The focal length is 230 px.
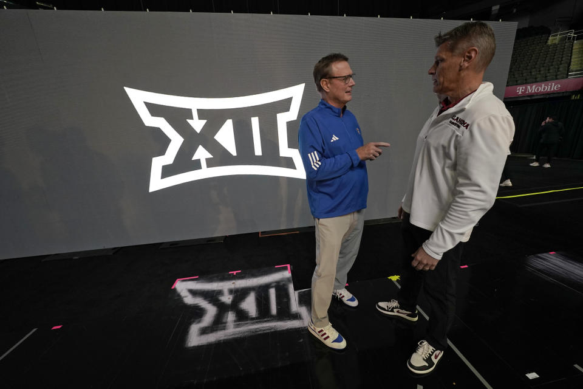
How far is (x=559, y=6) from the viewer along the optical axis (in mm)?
9336

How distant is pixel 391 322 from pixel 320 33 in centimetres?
291

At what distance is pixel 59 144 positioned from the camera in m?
2.51

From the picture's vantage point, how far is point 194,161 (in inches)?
108

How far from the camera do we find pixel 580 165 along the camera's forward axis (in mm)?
6496

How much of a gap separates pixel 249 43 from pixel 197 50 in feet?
1.87

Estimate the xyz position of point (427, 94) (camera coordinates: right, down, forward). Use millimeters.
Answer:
(1773, -1305, 2955)

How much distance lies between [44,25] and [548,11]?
16.6 m

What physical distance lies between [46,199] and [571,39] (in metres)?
15.6

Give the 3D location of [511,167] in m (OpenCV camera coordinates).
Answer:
(6.49, -0.80, 6.69)

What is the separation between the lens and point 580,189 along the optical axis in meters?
4.30

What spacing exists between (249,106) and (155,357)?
2.42m

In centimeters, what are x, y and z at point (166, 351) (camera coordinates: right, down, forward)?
(-81, 102, 147)

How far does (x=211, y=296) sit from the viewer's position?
6.38ft

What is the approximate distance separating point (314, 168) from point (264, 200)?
6.18 feet

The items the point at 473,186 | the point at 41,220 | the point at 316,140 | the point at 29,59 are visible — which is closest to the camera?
the point at 473,186

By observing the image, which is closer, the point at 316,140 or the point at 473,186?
the point at 473,186

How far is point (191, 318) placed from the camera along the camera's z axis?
67.7 inches

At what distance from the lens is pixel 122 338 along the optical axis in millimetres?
1574

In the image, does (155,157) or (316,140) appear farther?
(155,157)

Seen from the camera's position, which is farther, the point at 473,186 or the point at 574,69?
the point at 574,69

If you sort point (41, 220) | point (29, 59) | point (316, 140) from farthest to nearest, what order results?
point (41, 220), point (29, 59), point (316, 140)

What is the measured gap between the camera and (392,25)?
267cm
